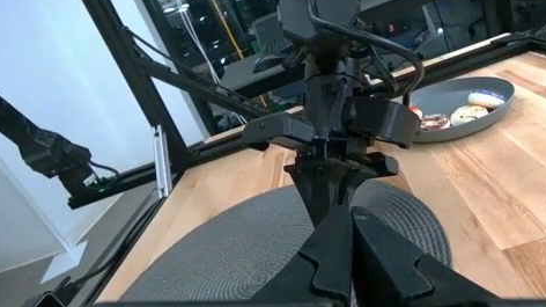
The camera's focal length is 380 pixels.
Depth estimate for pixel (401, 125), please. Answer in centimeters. It's about 31.5 centimeters away.
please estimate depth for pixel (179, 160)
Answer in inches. It's about 31.5 inches away.
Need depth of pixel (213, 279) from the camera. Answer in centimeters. 41.0 centimeters.
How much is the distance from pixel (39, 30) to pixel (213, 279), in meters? It's about 3.132 meters.
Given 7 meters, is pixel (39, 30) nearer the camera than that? Yes
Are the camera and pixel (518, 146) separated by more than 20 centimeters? Yes
